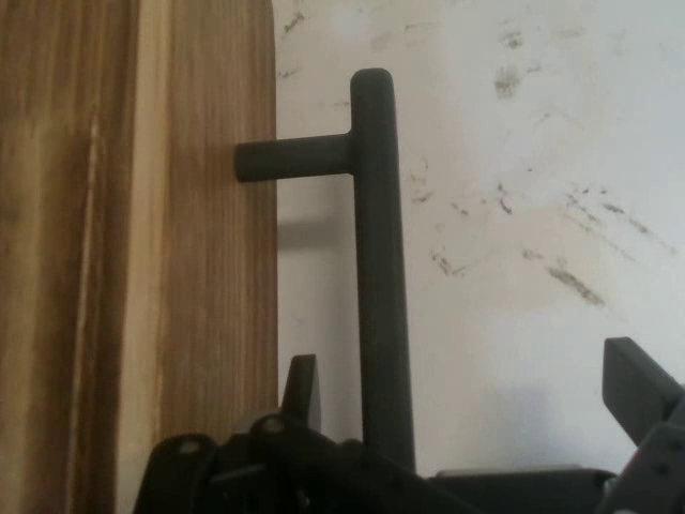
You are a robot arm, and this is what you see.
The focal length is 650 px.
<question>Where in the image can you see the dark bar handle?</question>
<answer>(379,267)</answer>
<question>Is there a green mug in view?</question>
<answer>No</answer>
